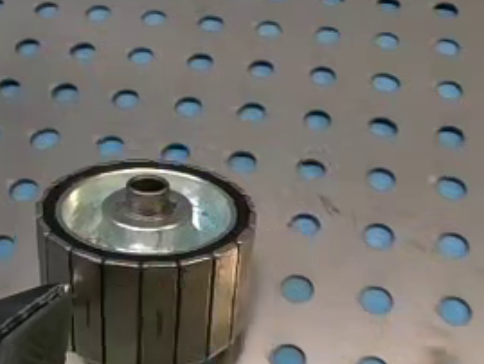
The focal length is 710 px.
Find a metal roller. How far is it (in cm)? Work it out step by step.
Location: (150, 238)
Edge pixels: (42, 266), (247, 266)
Span in pixels = 247 − 42 = 205 px
Real span ≈ 3.5 cm
Depth = focal length × real span / span in pixels = 710 × 3.5 / 205 = 12.1 cm
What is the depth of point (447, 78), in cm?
17.5
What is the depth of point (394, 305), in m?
0.139
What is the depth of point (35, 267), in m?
0.146
